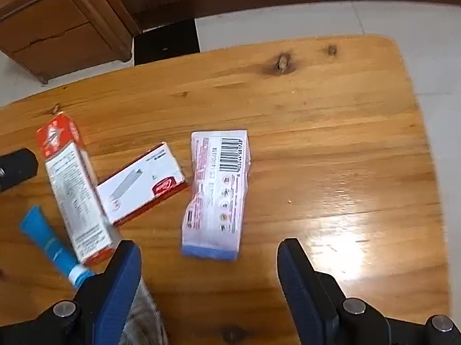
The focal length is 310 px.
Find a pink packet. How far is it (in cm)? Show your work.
Location: (219, 194)
Endpoints: (209, 258), (222, 131)
Size in the image = √((222 - 209)² + (258 - 131)²) = 128 px
True size ≈ 9.0 cm
Distance from the camera = focal length · true size / size in the image = 310 · 9.0 / 128 = 21.8 cm
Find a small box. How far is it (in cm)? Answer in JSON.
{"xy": [140, 189], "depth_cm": 23.6}
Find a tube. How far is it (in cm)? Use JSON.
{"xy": [49, 239], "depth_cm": 24.7}
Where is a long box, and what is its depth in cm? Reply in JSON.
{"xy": [75, 189], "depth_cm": 24.3}
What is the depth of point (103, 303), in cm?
7.6
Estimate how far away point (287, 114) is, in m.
0.235
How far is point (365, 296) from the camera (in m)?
0.178
